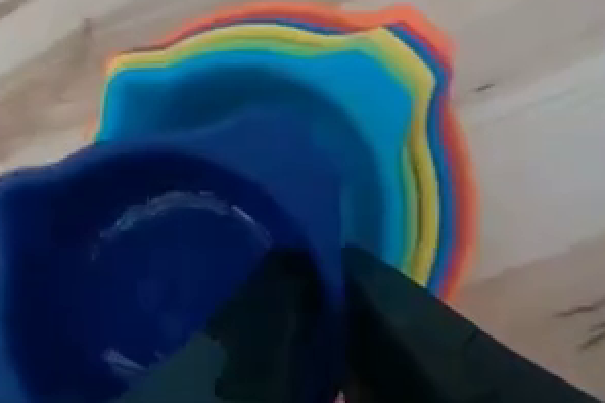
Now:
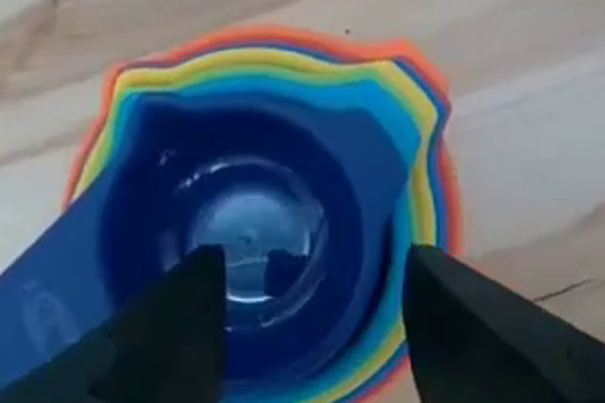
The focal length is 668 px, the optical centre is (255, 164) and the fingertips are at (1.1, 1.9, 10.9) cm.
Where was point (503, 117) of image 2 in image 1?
[557, 107]
